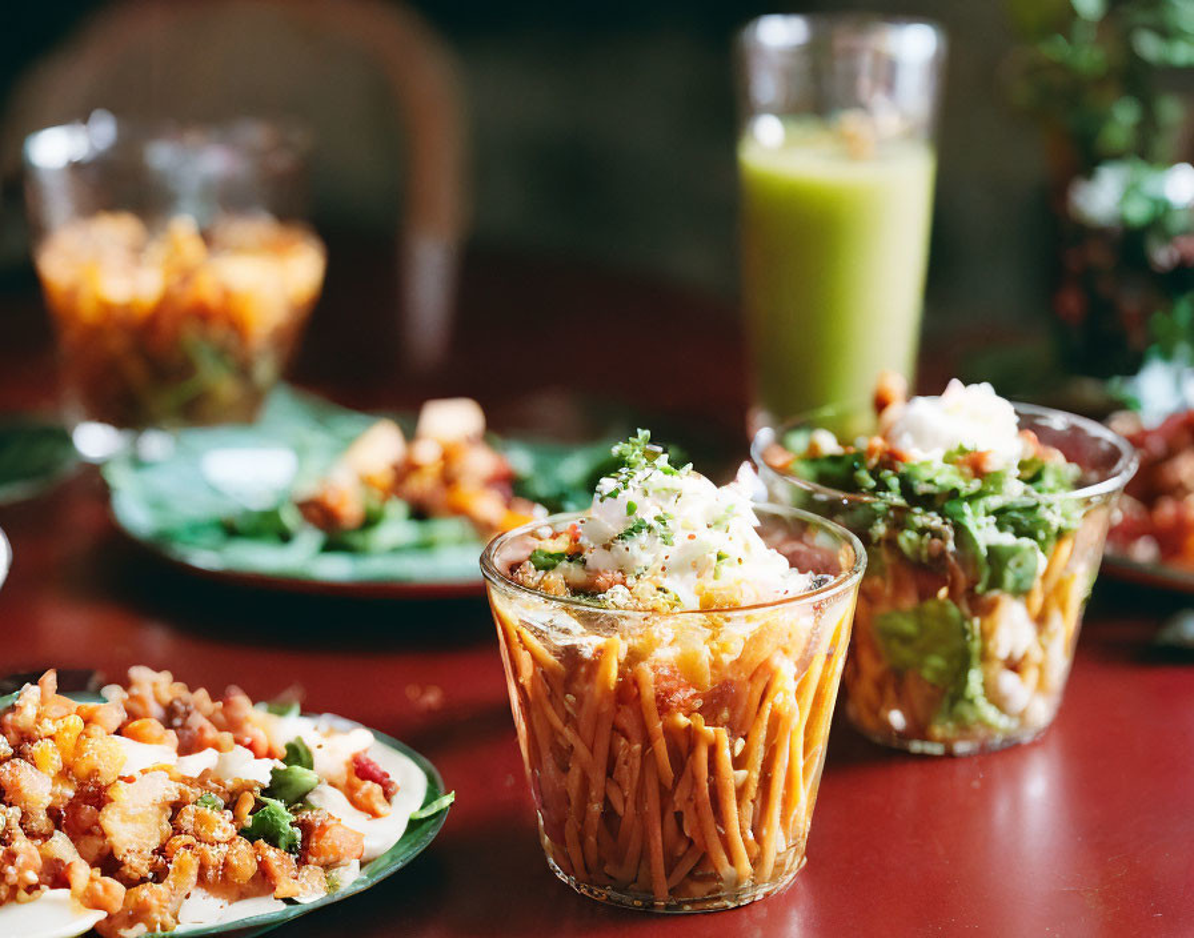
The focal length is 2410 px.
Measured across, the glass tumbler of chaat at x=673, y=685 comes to 0.10 m.
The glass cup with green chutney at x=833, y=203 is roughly 0.06 m across.
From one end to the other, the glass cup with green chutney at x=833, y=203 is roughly 0.13 m.
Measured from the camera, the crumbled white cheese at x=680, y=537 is 0.53 m away.
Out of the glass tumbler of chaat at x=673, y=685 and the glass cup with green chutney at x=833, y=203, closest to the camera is the glass tumbler of chaat.
